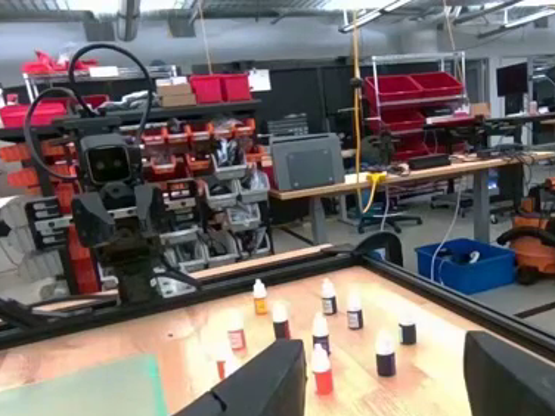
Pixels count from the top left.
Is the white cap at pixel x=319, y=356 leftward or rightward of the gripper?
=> Left, as far as I can tell.
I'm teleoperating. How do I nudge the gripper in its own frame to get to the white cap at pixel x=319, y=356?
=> It's 3.1 cm to the left, 18.3 cm down and 30.1 cm forward in the gripper's frame.
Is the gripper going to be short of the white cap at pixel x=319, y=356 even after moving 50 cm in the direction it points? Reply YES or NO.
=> NO
